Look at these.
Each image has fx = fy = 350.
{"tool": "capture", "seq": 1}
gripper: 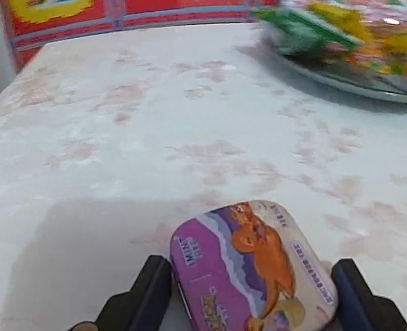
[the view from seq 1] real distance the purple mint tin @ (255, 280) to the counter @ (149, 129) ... 4.8 in.
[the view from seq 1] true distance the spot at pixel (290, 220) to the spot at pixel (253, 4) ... 11.4 in.
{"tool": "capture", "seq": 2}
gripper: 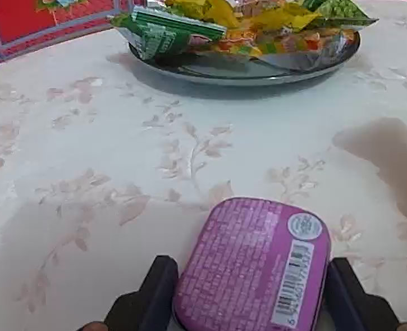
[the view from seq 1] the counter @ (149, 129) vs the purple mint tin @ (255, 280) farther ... The counter.
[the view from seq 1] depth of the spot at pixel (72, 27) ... 13.8 in.
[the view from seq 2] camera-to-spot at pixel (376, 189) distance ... 5.8 in.
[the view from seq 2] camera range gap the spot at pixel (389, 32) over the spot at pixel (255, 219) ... 5.8 in.
